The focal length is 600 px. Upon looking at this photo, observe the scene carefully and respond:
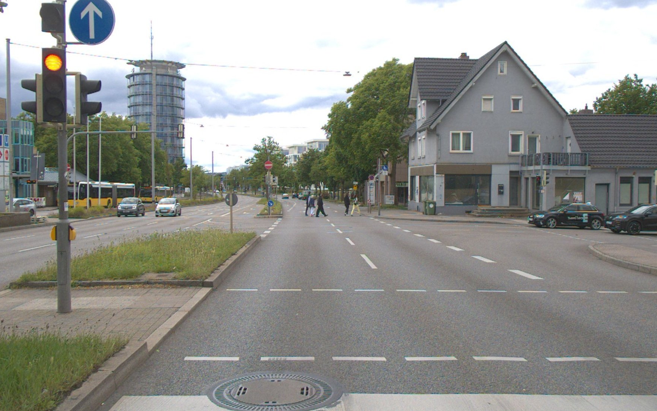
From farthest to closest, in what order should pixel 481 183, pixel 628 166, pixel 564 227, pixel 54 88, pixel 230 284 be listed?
pixel 481 183 > pixel 628 166 > pixel 564 227 > pixel 230 284 > pixel 54 88

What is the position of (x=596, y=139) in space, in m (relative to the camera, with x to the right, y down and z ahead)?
(18.61, -4.40, 41.86)

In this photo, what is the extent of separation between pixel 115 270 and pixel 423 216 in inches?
1296

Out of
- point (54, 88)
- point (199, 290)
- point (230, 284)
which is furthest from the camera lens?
point (230, 284)

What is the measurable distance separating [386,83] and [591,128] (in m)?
23.1

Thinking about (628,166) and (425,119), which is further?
(425,119)

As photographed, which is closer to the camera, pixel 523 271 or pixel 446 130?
pixel 523 271

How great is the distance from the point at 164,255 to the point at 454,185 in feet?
150

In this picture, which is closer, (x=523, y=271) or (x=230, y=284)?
(x=230, y=284)

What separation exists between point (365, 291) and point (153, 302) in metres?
3.34

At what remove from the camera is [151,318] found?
7.30m

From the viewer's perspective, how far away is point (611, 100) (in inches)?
2049

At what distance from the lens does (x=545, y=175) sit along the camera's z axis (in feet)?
122

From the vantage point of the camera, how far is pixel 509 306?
8583mm

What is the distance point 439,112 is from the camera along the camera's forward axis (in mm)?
43667

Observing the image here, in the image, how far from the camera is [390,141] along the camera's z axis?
58329 millimetres

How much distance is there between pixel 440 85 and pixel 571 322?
4146cm

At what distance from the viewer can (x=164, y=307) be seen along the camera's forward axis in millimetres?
8031

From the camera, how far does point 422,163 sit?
49.4m

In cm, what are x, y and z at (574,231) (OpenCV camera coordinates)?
(1266, 130, 3099)

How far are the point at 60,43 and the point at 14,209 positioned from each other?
34777mm

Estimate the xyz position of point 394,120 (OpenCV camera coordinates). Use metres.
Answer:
(6.56, -8.06, 59.80)

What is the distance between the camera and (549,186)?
4006 cm
